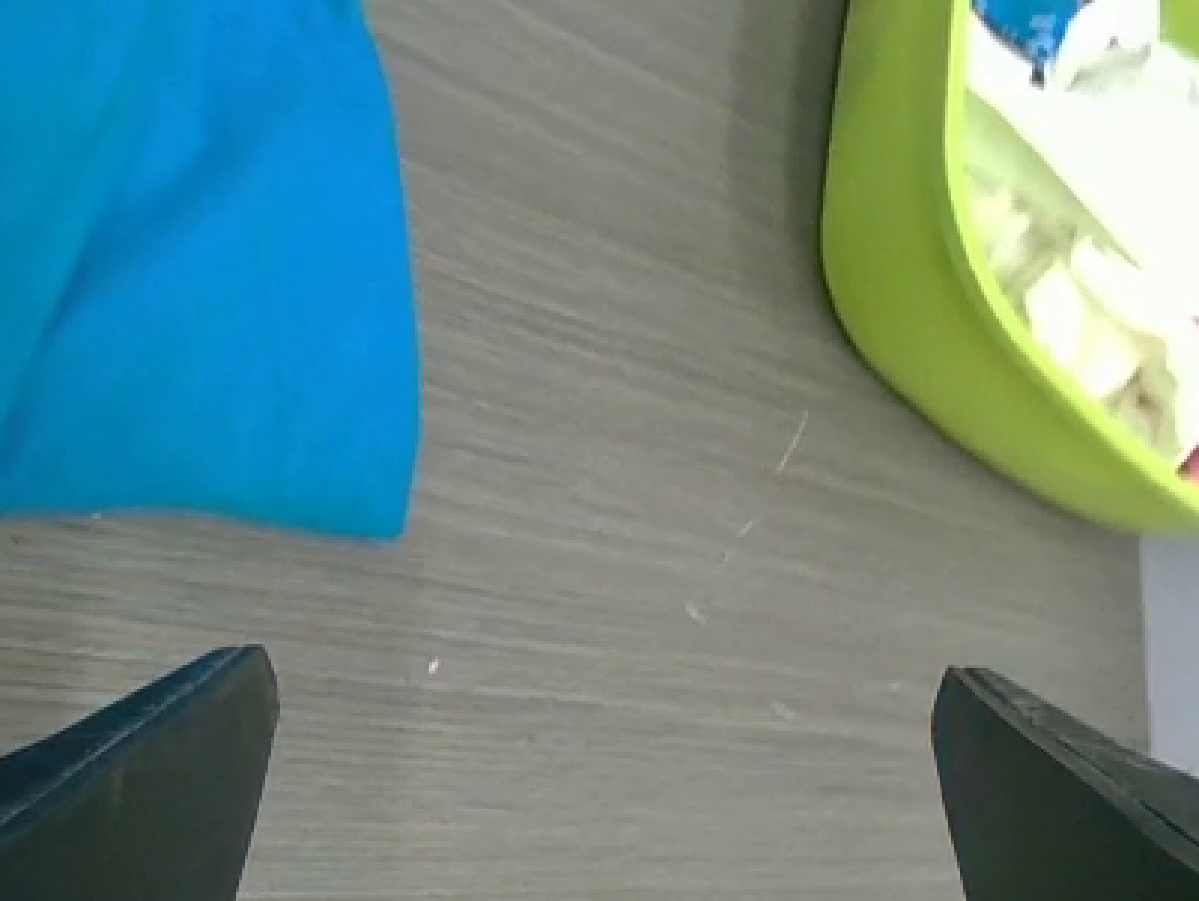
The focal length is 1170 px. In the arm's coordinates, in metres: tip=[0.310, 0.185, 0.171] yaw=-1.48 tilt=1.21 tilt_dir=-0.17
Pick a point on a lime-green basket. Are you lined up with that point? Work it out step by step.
Lime-green basket: at (923, 305)
Going straight down, the gripper lands at: (219, 766)
Error right in the picture ≈ 0.203 m
Error up in the picture ≈ 0.160 m
Picture right, in the arm's axes = (cos(yaw), sin(yaw)) = (cos(-1.48), sin(-1.48)) = (0.091, -0.996)
Picture up, in the arm's axes = (-sin(yaw), cos(yaw)) = (0.996, 0.091)
Move = error right * picture right + error up * picture up = 0.203 * (0.091, -0.996) + 0.160 * (0.996, 0.091) = (0.178, -0.188) m
New position = tip + move = (0.310, 0.185) + (0.178, -0.188) = (0.488, -0.003) m
Length of the move = sqrt(0.178^2 + (-0.188)^2) = 0.259 m
Lined up (within 0.02 m)? 0.259 >= 0.02, so no
